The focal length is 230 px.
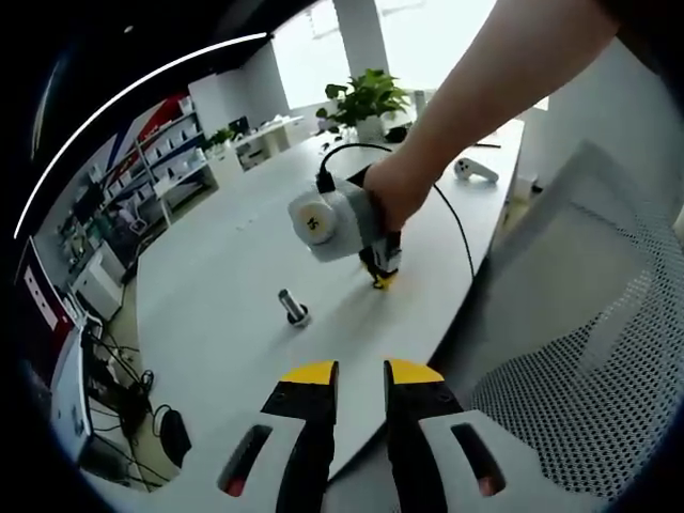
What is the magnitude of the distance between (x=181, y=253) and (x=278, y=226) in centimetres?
39.9

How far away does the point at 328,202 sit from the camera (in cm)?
19.1

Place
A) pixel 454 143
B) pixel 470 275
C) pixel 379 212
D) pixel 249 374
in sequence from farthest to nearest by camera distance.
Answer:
pixel 470 275
pixel 249 374
pixel 379 212
pixel 454 143

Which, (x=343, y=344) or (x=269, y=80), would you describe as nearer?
(x=343, y=344)

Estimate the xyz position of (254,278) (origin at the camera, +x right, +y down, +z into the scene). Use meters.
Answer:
(-0.206, 0.037, 0.429)

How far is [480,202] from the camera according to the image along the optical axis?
469mm

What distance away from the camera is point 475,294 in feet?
1.034

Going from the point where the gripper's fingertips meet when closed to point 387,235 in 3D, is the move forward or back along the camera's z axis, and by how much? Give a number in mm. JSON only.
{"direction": "forward", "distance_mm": 120}

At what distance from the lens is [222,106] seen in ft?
12.456

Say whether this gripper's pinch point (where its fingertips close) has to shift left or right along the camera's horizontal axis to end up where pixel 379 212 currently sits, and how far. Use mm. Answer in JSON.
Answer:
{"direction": "right", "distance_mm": 27}

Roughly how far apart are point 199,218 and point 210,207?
2.99 inches

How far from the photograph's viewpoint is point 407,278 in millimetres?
357

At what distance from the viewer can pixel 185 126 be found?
11.281ft

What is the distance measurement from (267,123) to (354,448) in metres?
4.010

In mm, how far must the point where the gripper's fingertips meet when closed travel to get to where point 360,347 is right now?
177

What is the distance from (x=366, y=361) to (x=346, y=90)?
102.8 cm

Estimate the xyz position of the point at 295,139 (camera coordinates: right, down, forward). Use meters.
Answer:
(-0.938, -1.876, 3.069)

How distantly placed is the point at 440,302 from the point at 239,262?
1.425 ft

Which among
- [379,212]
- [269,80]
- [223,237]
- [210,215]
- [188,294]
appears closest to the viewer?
[379,212]

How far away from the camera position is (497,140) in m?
0.793

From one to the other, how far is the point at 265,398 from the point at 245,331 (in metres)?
0.127

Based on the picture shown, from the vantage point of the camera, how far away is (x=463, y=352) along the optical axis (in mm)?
251

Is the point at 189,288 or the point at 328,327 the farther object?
the point at 189,288

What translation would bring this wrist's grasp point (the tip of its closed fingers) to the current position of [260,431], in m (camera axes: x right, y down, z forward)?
(-0.026, 0.001, -0.075)

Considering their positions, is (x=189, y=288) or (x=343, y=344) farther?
(x=189, y=288)

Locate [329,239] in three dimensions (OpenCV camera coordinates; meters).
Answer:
(-0.024, -0.018, 0.202)

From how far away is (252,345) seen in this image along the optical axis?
318 mm
